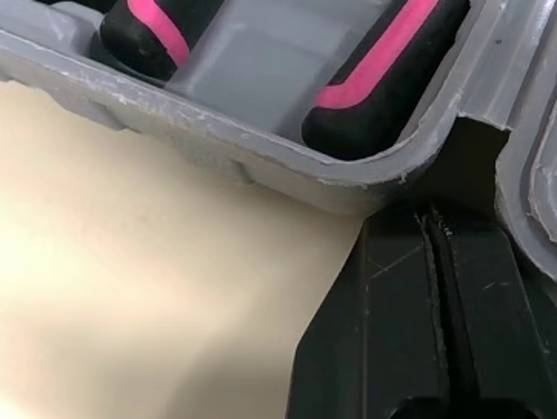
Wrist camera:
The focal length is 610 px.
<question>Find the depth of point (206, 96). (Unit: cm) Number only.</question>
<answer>10</answer>
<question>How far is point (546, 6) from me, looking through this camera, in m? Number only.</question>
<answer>0.08</answer>
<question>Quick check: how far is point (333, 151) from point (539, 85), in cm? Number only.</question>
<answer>3</answer>
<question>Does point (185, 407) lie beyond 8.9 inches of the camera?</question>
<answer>No</answer>
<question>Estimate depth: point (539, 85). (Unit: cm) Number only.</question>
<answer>8</answer>
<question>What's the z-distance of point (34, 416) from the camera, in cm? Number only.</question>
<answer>10</answer>
